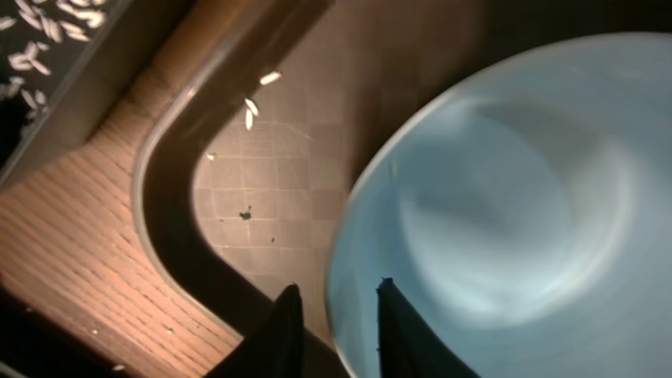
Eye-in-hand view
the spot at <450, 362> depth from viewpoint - 6.0 cm
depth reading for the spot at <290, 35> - 11.1 cm
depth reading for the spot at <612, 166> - 10.9 cm
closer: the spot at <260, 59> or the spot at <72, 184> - the spot at <260, 59>
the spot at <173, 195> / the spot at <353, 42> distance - 8.6 cm
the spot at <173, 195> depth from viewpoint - 12.9 cm
